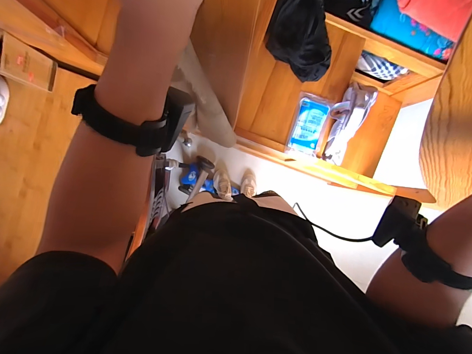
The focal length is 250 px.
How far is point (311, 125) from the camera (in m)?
0.890
